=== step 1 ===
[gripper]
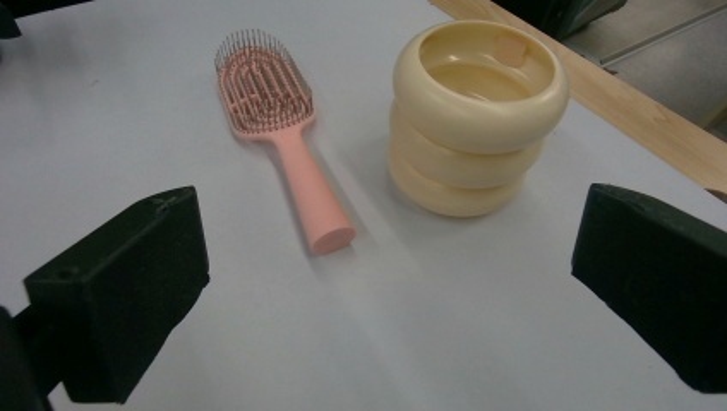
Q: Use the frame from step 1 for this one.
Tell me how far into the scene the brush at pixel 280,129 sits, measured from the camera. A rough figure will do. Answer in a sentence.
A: The depth is 291 mm.
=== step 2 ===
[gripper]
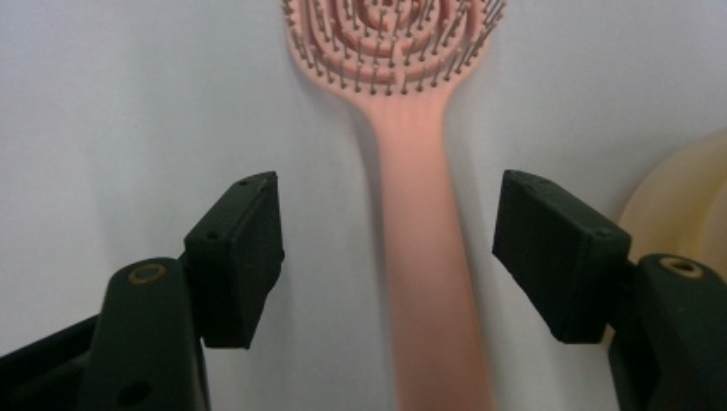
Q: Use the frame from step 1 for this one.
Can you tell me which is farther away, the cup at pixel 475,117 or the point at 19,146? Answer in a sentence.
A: The point at 19,146 is the more distant one.
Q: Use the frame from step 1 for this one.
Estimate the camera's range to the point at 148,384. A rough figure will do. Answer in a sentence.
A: That's 203 mm.
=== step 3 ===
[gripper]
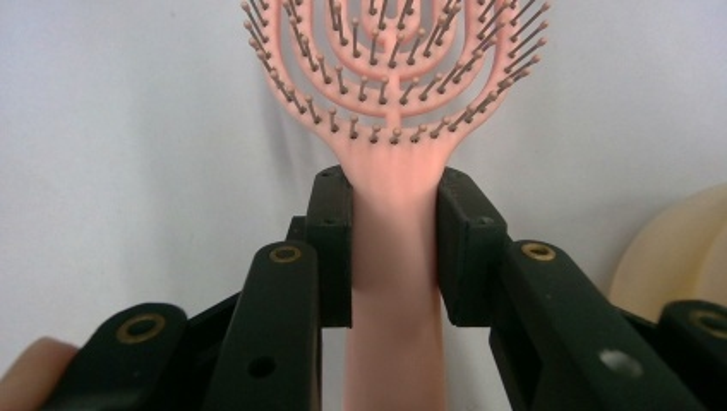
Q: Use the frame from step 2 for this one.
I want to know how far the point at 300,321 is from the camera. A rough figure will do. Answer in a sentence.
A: I'd estimate 134 mm.
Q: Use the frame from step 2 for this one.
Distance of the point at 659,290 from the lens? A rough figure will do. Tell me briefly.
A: Maybe 63 mm.
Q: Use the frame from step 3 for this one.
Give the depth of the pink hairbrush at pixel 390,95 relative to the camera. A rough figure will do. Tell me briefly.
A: Around 93 mm.
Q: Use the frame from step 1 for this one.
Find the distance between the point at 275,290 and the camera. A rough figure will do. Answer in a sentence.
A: It's 236 mm away.
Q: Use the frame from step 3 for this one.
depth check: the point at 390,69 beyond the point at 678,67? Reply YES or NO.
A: NO.
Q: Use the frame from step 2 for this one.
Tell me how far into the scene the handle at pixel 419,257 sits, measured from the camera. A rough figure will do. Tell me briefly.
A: Around 110 mm.
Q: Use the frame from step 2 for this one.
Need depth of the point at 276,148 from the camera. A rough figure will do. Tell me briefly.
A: 138 mm from the camera.
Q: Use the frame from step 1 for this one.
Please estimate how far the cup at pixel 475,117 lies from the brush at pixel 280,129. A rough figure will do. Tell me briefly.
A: About 157 mm.
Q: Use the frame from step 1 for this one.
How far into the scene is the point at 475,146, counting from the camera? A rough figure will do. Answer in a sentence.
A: I'd estimate 209 mm.
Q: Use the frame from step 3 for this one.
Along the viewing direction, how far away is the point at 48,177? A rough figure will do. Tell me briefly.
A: Around 143 mm.
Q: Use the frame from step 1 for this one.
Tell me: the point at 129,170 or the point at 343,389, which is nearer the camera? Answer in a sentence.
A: The point at 343,389 is closer to the camera.
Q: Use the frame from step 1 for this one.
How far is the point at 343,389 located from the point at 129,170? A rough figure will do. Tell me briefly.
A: Roughly 230 mm.
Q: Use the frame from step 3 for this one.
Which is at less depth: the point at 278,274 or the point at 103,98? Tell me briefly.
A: the point at 278,274
